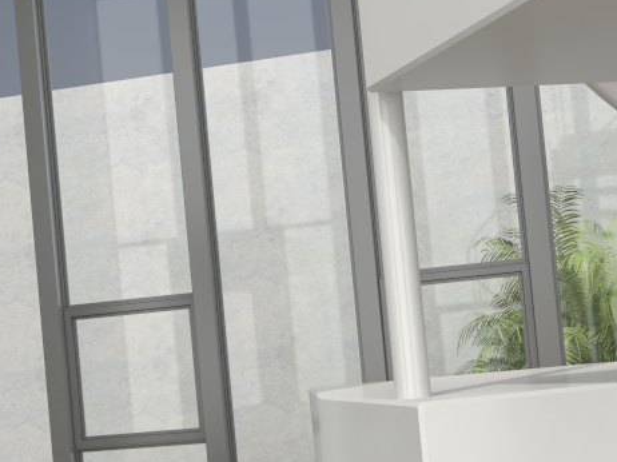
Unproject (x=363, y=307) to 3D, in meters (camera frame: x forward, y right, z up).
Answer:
(6.44, 0.30, -0.42)

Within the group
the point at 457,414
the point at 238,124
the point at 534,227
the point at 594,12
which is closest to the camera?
the point at 594,12

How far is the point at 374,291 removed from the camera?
6.44 metres

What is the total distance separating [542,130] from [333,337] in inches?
62.0

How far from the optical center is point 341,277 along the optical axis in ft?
21.6

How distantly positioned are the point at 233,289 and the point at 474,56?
621 cm

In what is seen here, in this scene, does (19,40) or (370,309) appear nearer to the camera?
(370,309)

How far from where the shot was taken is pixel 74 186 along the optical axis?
6.87m

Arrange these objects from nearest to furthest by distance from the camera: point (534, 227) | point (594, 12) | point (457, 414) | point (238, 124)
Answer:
point (594, 12) → point (457, 414) → point (534, 227) → point (238, 124)

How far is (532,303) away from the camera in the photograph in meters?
6.40

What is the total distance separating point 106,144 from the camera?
686cm

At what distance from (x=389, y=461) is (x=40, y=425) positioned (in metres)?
6.51

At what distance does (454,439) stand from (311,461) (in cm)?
614

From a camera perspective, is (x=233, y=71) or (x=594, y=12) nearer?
(x=594, y=12)

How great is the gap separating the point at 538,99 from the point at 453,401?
6.17m

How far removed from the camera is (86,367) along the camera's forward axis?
22.2ft

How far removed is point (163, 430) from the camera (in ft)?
21.8

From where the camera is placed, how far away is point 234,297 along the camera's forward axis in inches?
263

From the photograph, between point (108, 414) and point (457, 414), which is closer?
point (457, 414)

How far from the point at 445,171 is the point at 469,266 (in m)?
0.53

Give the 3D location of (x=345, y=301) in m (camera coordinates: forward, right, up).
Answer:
(6.58, 0.20, -0.39)

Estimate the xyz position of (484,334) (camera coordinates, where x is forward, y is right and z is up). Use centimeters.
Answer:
(645, 94, -56)

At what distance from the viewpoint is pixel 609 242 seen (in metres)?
6.40
